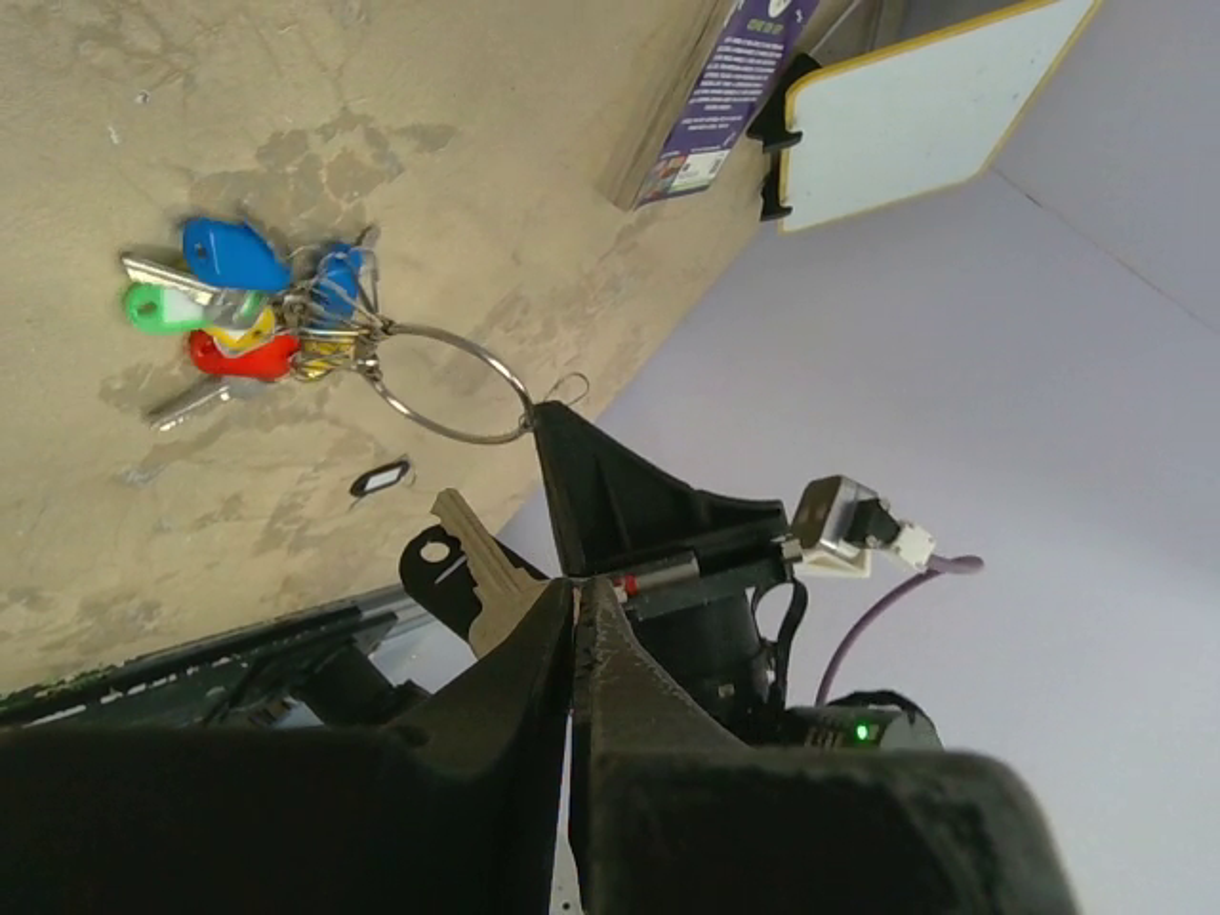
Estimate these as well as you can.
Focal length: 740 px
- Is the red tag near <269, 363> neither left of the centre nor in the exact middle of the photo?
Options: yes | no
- no
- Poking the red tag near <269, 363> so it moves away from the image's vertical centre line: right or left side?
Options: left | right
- right
